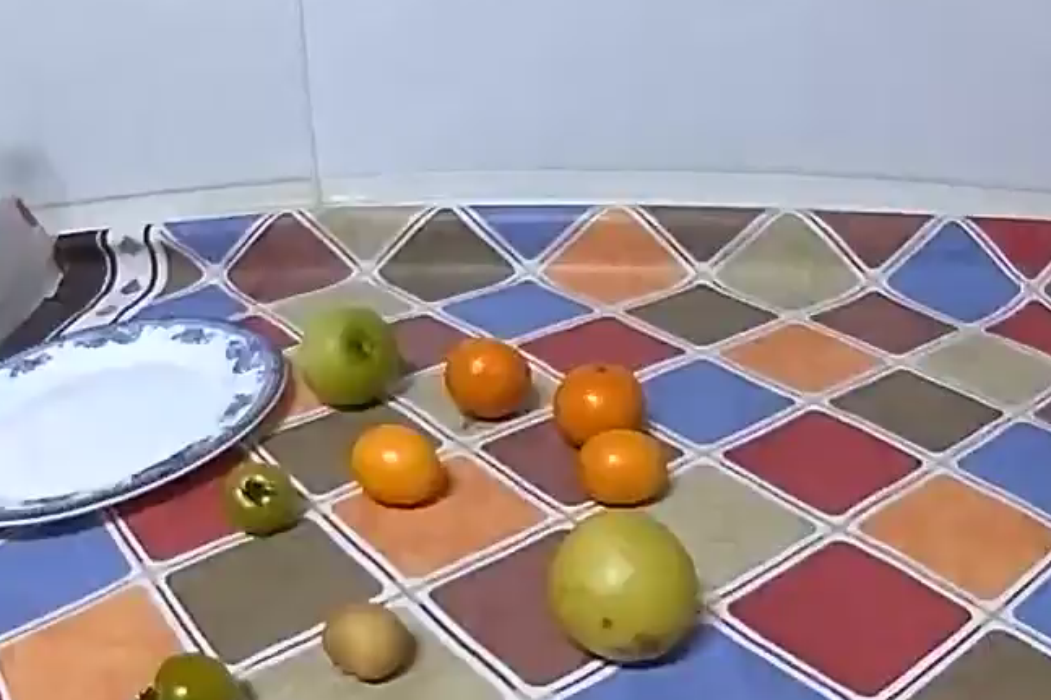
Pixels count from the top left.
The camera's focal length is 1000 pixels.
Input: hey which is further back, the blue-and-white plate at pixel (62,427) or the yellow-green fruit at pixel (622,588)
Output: The blue-and-white plate.
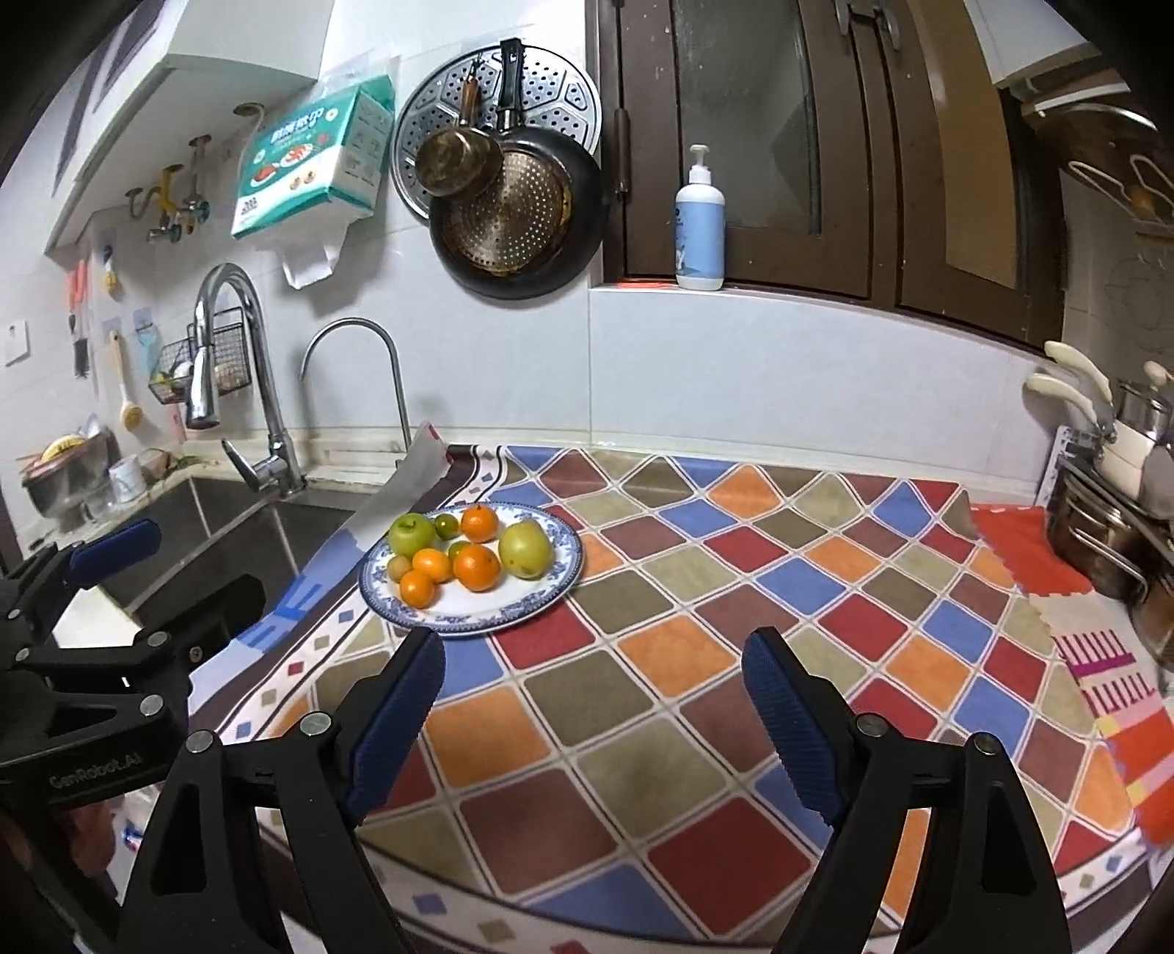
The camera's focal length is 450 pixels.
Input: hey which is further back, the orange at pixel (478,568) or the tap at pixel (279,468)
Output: The tap.
